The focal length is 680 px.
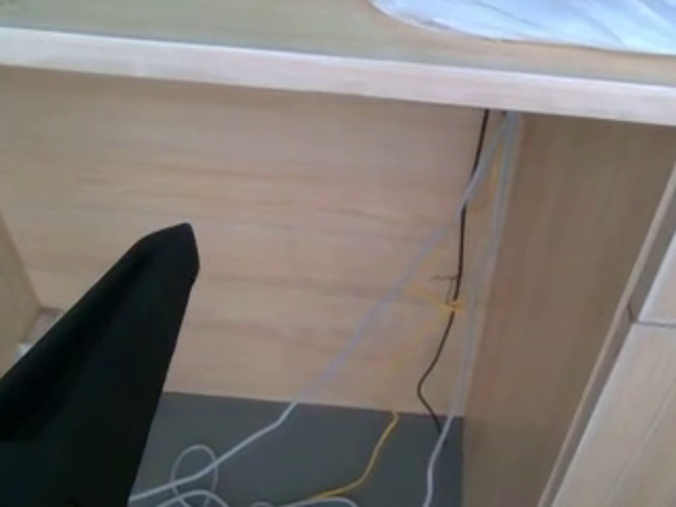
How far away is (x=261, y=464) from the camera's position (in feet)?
3.458

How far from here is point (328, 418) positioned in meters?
1.096

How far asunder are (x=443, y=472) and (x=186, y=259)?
3.154 ft

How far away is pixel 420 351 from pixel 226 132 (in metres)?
0.424

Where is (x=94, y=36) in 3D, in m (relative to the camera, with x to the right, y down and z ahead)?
(-0.096, -0.086, 0.288)

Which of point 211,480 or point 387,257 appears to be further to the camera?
point 211,480

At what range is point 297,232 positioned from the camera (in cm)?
89.2

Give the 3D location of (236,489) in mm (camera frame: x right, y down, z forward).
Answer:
(-147, 348, 1029)

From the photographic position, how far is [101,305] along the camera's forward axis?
0.356ft

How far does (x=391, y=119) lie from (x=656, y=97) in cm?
51.6

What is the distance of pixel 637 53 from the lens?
276 millimetres

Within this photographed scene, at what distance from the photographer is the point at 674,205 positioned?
0.307 m

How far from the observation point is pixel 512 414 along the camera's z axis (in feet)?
2.135

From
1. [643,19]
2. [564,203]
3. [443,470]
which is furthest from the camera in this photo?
[443,470]

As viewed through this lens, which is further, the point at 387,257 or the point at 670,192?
the point at 387,257

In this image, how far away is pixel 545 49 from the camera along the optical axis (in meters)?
0.279

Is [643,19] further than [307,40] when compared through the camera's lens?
No

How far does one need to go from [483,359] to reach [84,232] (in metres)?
0.552

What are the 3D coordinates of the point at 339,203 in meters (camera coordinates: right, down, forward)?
(0.003, -0.061, 0.851)

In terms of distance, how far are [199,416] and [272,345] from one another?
185 mm

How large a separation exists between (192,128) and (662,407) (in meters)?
0.602

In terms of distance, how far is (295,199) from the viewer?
856 mm

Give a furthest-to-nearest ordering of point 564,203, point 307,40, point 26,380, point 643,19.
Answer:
point 564,203 > point 307,40 > point 643,19 > point 26,380
